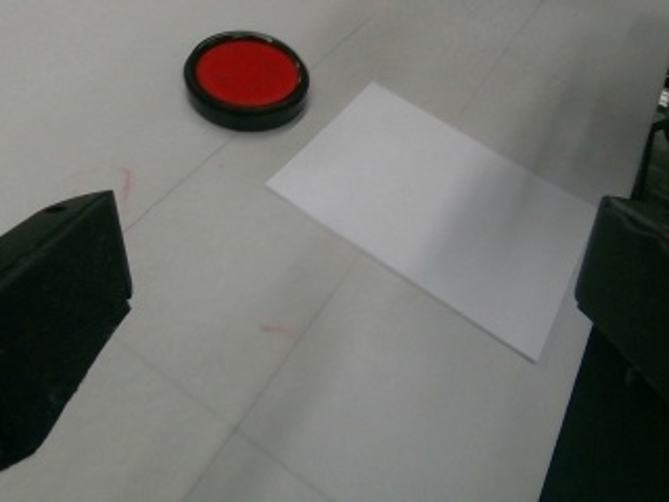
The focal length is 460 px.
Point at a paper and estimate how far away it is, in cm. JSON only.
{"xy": [444, 210], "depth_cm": 23.4}
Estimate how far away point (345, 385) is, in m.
0.180
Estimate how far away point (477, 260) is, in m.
0.221
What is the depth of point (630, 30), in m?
0.362
